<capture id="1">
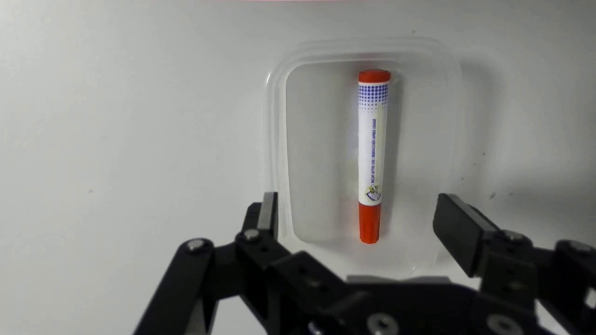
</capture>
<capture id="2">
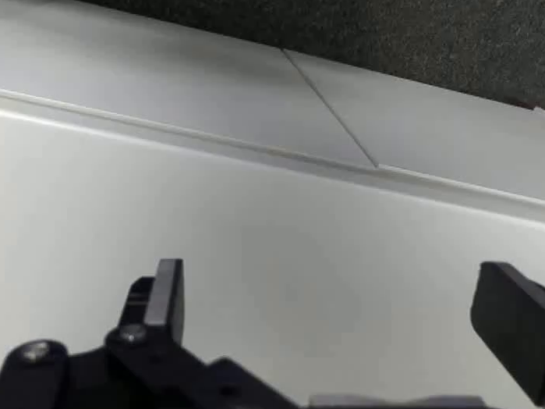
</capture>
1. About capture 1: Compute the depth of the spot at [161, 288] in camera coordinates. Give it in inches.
Around 3.6 inches.
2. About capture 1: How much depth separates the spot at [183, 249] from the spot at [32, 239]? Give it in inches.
Around 5.7 inches.
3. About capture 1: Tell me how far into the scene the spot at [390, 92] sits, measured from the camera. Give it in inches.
Around 9.6 inches.
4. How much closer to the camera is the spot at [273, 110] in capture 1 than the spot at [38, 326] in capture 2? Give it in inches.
9.4 inches.
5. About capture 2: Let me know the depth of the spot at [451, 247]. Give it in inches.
Around 19.4 inches.
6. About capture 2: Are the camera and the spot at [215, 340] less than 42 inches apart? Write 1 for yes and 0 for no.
1
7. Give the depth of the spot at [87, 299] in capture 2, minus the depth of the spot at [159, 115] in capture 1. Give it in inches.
9.5 inches.
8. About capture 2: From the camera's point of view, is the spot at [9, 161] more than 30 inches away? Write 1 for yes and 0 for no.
0
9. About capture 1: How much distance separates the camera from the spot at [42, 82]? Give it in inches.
Around 8.5 inches.
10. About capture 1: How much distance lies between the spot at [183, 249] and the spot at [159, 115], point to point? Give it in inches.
Around 5.9 inches.
